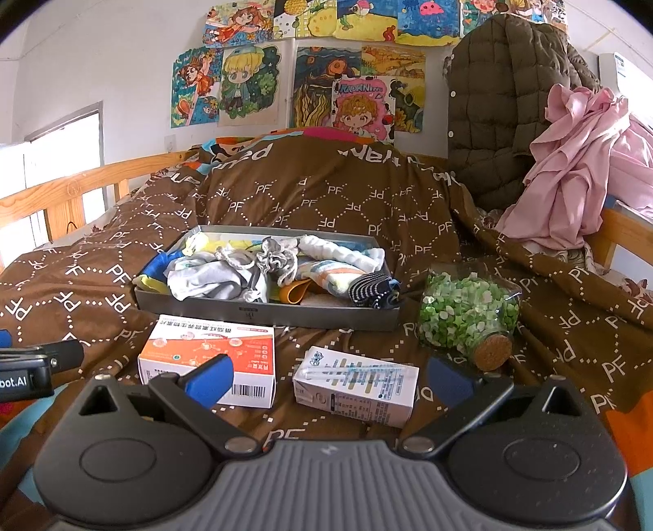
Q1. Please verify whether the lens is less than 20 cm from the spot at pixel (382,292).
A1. No

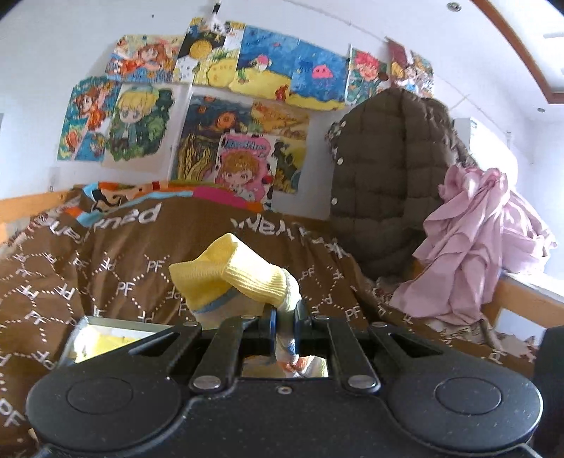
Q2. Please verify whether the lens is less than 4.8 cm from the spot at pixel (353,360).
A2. No

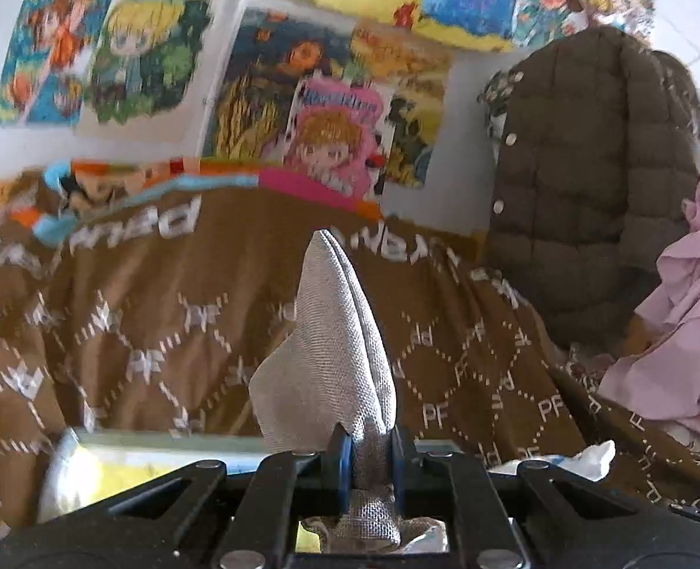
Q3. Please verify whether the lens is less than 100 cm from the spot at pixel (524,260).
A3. Yes

